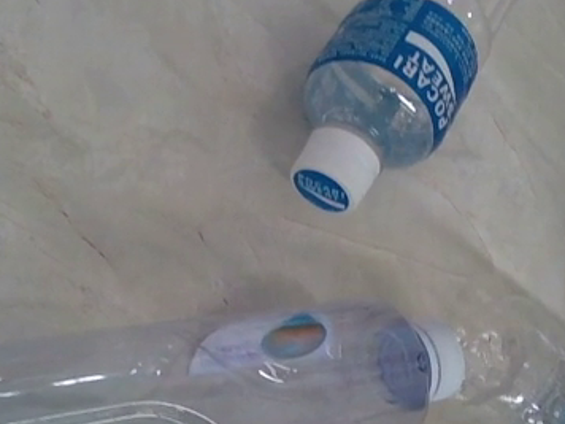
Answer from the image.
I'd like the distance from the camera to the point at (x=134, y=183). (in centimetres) 24.5 cm.
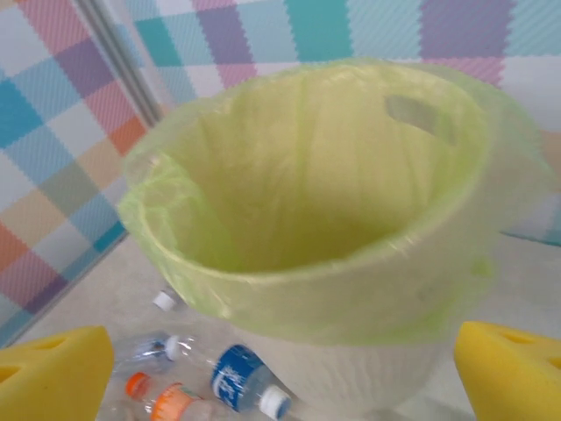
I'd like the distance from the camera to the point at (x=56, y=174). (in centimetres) 68.1 cm.
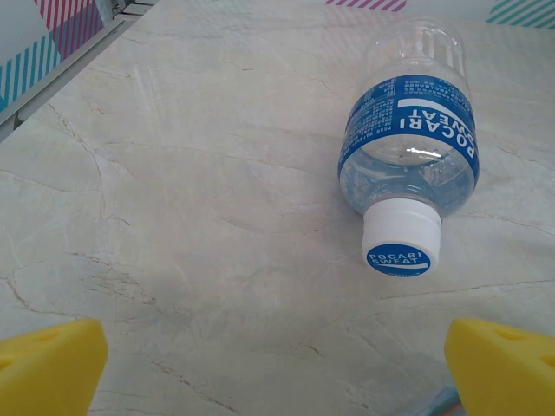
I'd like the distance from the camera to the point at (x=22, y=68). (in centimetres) 32.9 cm.
